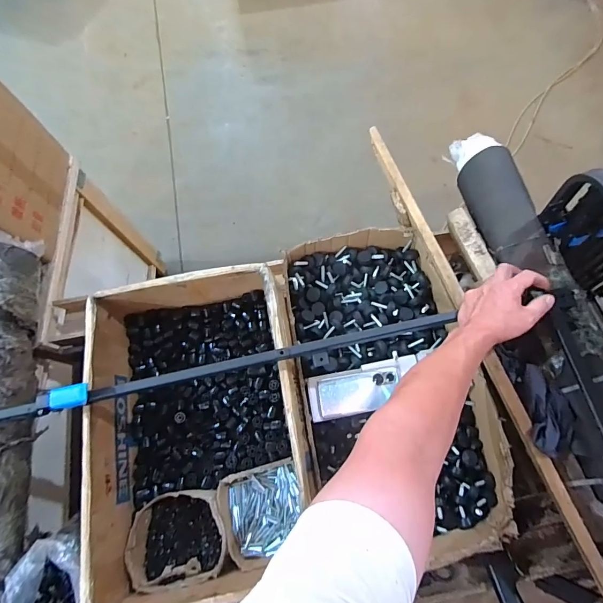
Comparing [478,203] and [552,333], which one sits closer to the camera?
[552,333]

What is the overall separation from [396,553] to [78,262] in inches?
44.84

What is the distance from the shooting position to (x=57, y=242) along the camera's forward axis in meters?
0.990

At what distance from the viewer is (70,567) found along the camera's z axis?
0.616m

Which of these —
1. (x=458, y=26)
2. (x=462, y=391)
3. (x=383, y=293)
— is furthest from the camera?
(x=458, y=26)

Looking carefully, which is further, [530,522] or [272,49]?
[272,49]

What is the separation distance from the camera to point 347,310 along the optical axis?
0.797 meters

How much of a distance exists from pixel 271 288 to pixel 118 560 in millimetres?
509

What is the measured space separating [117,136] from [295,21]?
1.199 metres

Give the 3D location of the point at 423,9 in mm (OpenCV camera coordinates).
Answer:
(722, -1722, 2052)

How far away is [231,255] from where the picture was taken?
5.583 feet

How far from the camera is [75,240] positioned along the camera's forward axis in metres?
1.081

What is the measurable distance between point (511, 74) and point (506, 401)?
6.443ft

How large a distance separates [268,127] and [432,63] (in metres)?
0.974

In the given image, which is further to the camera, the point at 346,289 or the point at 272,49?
the point at 272,49

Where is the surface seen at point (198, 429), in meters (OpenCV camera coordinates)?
(-0.203, 0.254, 0.764)

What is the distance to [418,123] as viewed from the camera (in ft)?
6.402

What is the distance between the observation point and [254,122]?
1.998 metres

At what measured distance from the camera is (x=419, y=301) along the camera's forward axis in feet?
2.483

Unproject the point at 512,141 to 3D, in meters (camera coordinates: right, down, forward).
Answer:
(1.089, -0.829, 1.805)

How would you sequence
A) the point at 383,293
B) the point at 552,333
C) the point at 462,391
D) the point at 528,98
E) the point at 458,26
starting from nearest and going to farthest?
the point at 462,391
the point at 552,333
the point at 383,293
the point at 528,98
the point at 458,26

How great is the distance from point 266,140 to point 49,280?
4.528 ft

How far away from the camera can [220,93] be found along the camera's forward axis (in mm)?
2036
